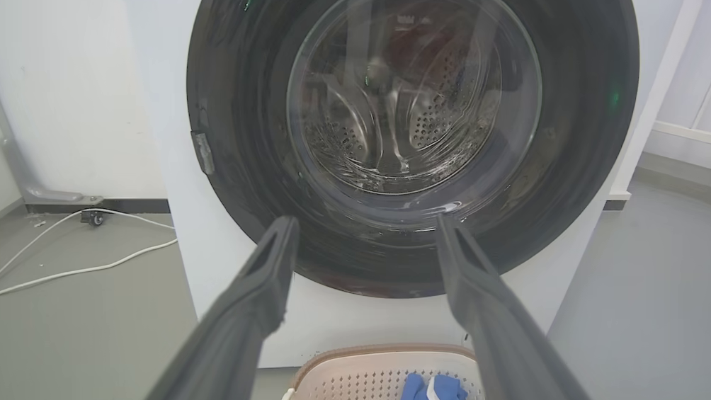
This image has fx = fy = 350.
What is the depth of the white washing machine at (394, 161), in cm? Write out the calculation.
Real span: about 55.1 cm
Endpoints: (161, 161), (615, 161)
Span in pixels = 615 - 161 = 454 px
Depth = focal length * real span / span in pixels = 350 * 55.1 / 454 = 42.5 cm
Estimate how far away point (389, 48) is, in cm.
41.1
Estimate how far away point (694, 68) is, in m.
1.549
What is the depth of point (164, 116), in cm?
38.6
